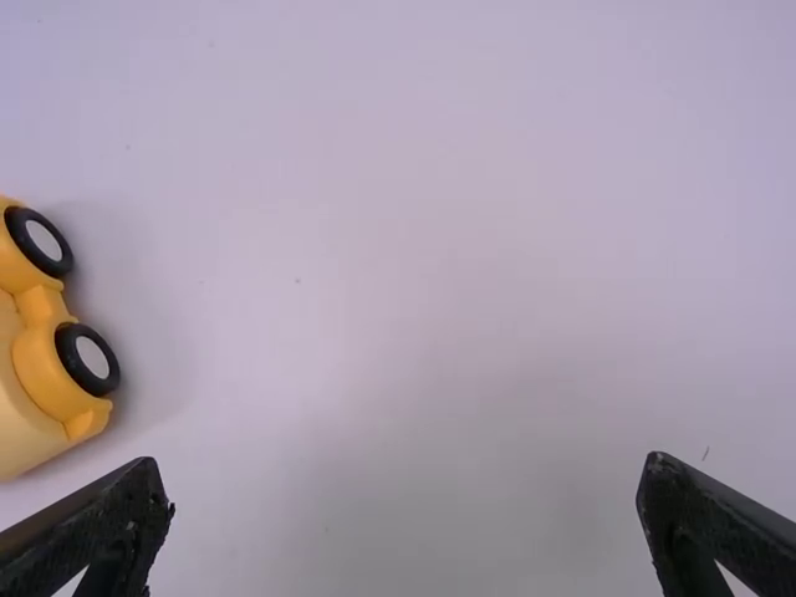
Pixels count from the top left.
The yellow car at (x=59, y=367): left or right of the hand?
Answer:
left
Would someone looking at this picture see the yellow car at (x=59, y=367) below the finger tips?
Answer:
No.
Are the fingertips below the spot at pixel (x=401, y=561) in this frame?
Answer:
No.
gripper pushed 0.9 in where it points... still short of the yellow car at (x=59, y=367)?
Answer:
Yes.
